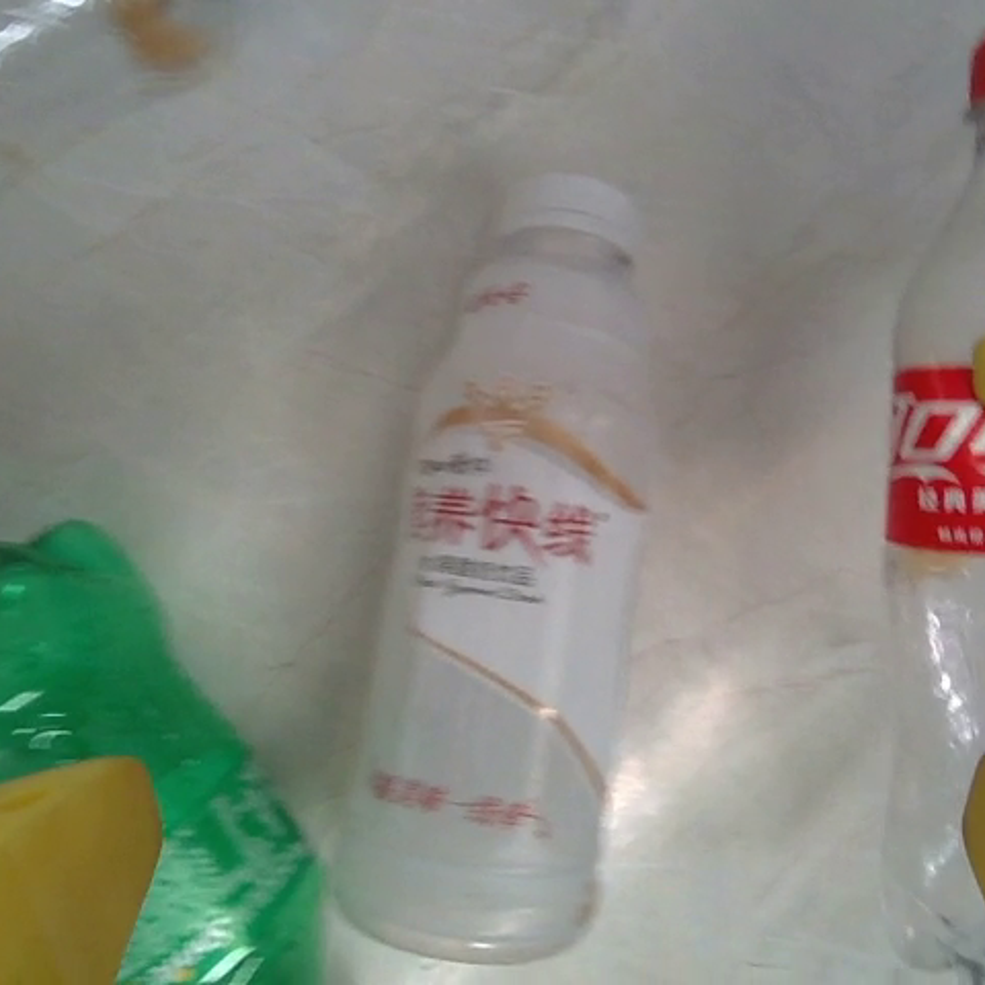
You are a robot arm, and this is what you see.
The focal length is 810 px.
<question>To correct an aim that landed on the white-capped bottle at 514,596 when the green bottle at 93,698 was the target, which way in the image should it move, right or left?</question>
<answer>left</answer>
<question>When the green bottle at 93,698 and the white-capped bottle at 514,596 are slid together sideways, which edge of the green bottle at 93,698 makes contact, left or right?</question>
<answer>right</answer>
